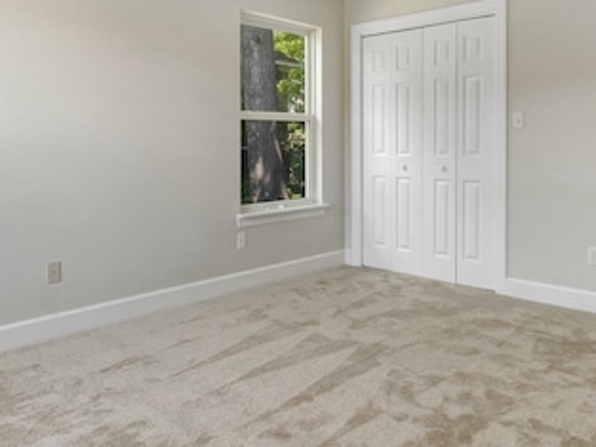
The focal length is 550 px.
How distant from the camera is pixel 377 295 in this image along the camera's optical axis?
13.4ft

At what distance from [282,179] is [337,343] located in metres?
1.90

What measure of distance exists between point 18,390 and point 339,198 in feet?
10.0

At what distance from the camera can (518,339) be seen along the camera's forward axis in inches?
124

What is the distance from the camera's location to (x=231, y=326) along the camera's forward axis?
11.3 feet

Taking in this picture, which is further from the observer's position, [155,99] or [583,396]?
[155,99]

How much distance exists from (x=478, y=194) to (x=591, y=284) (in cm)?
99

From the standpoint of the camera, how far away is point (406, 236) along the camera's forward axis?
4.72 metres

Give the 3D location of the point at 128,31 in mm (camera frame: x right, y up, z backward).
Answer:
(-1080, 1235, -3422)

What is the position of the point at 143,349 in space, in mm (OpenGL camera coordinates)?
(-829, -661, -3121)

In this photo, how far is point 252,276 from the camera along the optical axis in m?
4.33

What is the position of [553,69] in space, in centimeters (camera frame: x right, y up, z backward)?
(178, 108, -365)

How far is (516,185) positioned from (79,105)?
3.00 m

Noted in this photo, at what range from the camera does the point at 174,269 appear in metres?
3.86

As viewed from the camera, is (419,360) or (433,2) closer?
(419,360)

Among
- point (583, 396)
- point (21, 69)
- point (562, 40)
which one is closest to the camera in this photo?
point (583, 396)

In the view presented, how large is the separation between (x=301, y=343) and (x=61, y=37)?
87.7 inches

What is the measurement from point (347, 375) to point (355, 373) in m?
0.04

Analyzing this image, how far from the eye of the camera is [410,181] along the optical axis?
462 centimetres

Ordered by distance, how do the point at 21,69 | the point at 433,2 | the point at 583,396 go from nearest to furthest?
the point at 583,396
the point at 21,69
the point at 433,2

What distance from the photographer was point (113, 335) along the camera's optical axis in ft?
10.9

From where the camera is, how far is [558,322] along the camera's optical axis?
3.44m

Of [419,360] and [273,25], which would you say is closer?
[419,360]
